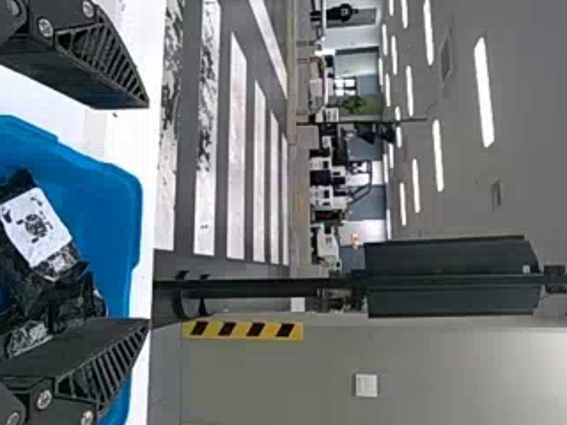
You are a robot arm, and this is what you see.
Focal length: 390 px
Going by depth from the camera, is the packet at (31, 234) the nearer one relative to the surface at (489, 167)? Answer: Yes.
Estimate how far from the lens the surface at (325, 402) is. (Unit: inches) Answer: 90.6 inches.
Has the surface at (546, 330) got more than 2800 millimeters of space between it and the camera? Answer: No.
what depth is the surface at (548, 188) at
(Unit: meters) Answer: 3.152 meters.
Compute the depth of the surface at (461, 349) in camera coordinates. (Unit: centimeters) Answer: 221.9 centimeters.
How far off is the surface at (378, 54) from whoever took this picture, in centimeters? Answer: 767.1 centimeters.
